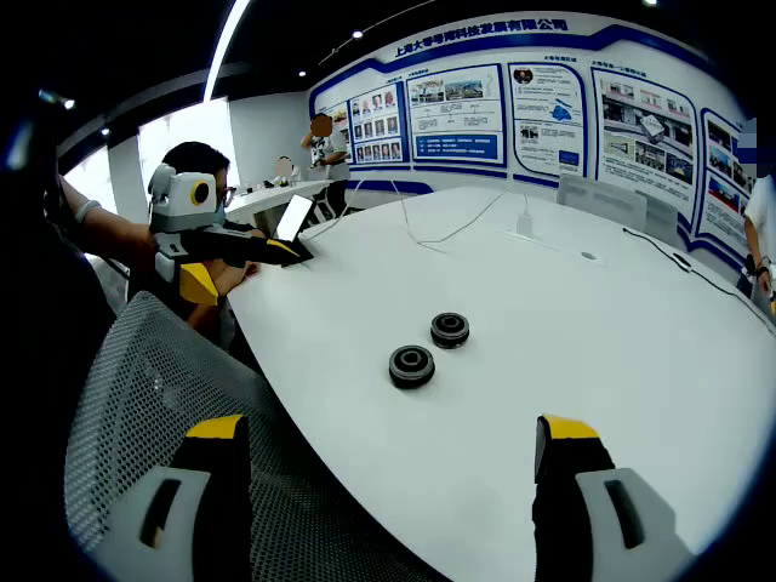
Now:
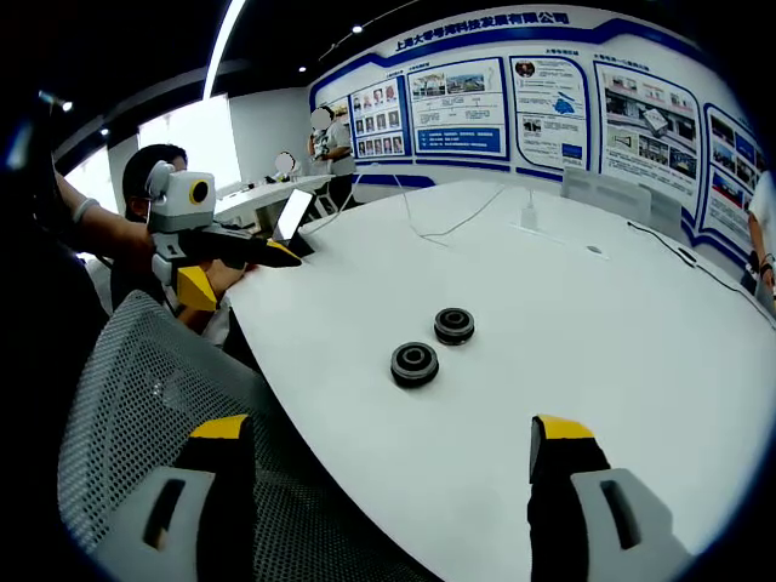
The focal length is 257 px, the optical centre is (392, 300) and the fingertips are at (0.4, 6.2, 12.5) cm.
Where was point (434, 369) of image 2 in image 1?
[431, 370]
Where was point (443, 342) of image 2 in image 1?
[439, 345]
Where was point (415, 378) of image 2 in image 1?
[412, 379]
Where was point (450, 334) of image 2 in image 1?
[446, 337]
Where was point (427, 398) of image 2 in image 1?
[425, 399]
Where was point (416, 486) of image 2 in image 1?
[414, 483]
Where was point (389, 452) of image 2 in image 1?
[388, 451]
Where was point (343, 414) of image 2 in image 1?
[343, 414]
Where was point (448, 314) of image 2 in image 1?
[443, 319]
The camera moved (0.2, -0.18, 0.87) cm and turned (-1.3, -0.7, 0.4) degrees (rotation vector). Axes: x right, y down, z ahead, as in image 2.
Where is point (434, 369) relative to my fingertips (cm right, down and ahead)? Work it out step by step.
Match in image 1: (431, 370)
Lens distortion: small
With the camera's turn undone = (431, 370) rotated by (1.3, 0.7, -0.4) degrees = (434, 364)
Shift in y = 364 - 369 = -5 px, too small to triangulate
Estimated depth ≈ 21.5 cm
Right of the camera ≈ 3.7 cm
Down from the camera ≈ 6.0 cm
From the fingertips = (right, down, depth) - fingertips = (3.7, 6.0, 21.5) - (0.4, 6.2, 12.5) = (3.3, -0.2, 9.0) cm
Would closing now pinch that exact spot? no
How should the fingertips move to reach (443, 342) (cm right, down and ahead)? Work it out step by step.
Match in image 1: (439, 345)
Lens distortion: small
With the camera's turn undone = (439, 345) rotated by (1.3, 0.7, -0.4) degrees = (442, 339)
Shift in y = 339 - 342 = -3 px, too small to triangulate
Estimated depth ≈ 26.0 cm
Right of the camera ≈ 5.2 cm
Down from the camera ≈ 4.4 cm
From the fingertips = (right, down, depth) - fingertips = (5.2, 4.4, 26.0) - (0.4, 6.2, 12.5) = (4.8, -1.8, 13.5) cm
Would closing now pinch that exact spot? no
